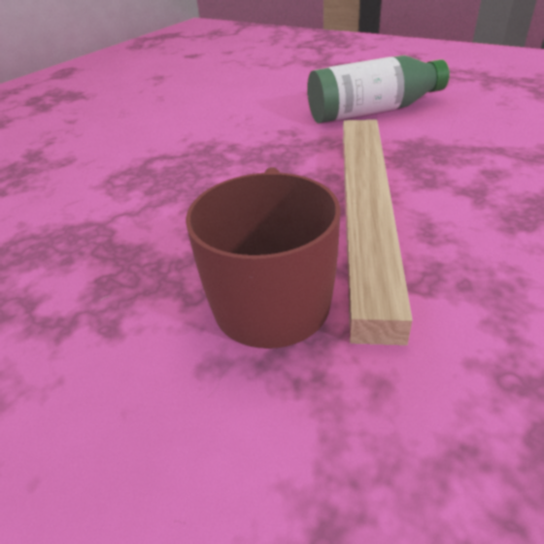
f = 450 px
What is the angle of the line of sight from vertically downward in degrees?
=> Approximately 49°.
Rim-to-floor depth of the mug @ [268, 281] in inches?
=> Approximately 2.2 in.
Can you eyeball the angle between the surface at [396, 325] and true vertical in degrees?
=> Approximately 0°.
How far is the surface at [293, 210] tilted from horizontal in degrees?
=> Approximately 88°.
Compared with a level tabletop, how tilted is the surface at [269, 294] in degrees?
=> Approximately 88°.
